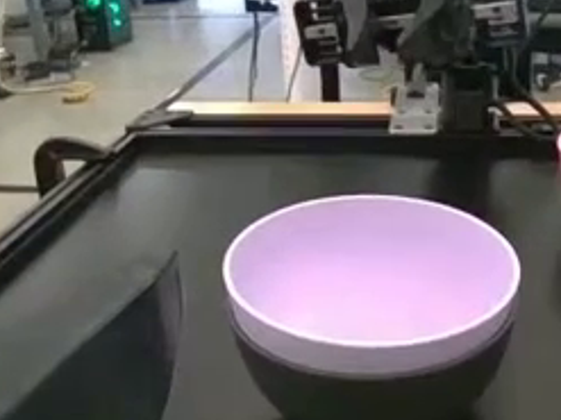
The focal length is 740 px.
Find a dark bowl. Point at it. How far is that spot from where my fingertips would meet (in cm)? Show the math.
Where the fingertips would meet: at (417, 285), depth ~ 11.0 cm
Dark bowl: at (400, 407), depth ~ 33.4 cm
Forward = object depth - fingertip depth = 33.4 - 11.0 = 22.4 cm
Right of the fingertips ~ 1.4 cm
Down from the fingertips ~ 9.5 cm
Total distance = sqrt(forward**2 + right**2 + down**2) = sqrt(22.4**2 + 1.4**2 + 9.5**2) = 24.4 cm
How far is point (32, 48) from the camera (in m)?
4.35
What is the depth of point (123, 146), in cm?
77.8
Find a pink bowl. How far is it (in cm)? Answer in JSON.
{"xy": [371, 278], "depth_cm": 44.0}
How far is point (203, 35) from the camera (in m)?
5.07
